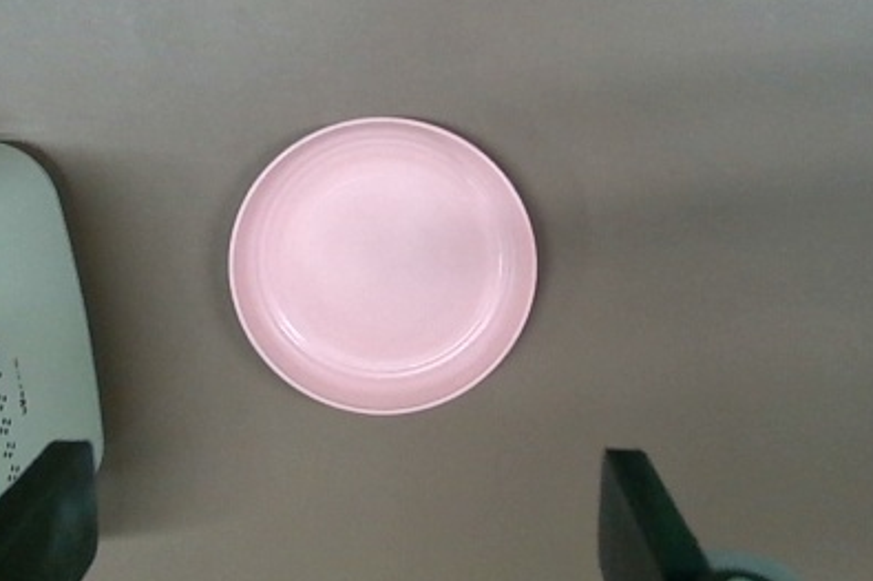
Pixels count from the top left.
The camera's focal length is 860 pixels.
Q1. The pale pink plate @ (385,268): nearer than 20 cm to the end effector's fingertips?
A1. no

